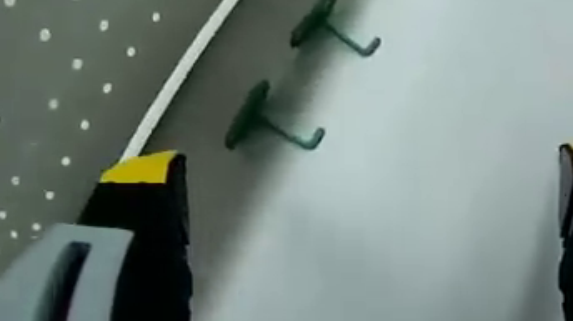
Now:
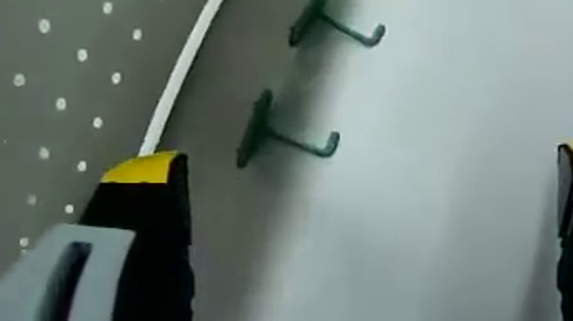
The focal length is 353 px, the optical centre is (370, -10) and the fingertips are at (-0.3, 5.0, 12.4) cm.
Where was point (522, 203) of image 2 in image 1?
[517, 209]
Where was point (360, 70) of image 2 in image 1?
[354, 77]
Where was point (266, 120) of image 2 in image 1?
[260, 109]
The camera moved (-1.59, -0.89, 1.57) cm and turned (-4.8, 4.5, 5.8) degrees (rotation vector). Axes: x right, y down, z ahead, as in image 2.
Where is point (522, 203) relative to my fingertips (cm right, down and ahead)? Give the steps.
Match in image 1: (517, 209)
Lens distortion: too large to triangulate
Depth by eye ≈ 13.6 cm
Right of the camera ≈ 7.3 cm
Down from the camera ≈ 10.3 cm
From the fingertips = (right, down, depth) - fingertips = (7.3, 10.3, 13.6) - (-0.3, 5.0, 12.4) = (7.6, 5.3, 1.2) cm
Between the fingers? no
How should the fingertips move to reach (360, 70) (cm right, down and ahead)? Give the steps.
Match in image 1: (354, 77)
Lens distortion: small
Without the rotation = (354, 77) rotated by (4.8, -4.5, -5.8) degrees = (334, 49)
Parallax in x = 334 - 360 = -26 px
Pixels from centre = 334 - 370 = -36 px
Depth = (focal length * move right - pixels from centre * move ahead) / parallax = (353 * (-1.59) - (-36) * 1.57) / (-26) = (-561.27 - (-56.52)) / (-26) = -504.75 / (-26) = 19.4 cm
Right of the camera = (x - centre x) * depth / focal length = (360 - 370) * 19.4 / 353 = -0.5 cm
Down from the camera = (y - centre y) * depth / focal length = (70 - (-10)) * 19.4 / 353 = 4.4 cm
From the fingertips = (right, down, depth) - fingertips = (-0.5, 4.4, 19.4) - (-0.3, 5.0, 12.4) = (-0.2, -0.6, 7.0) cm
Between the fingers? no
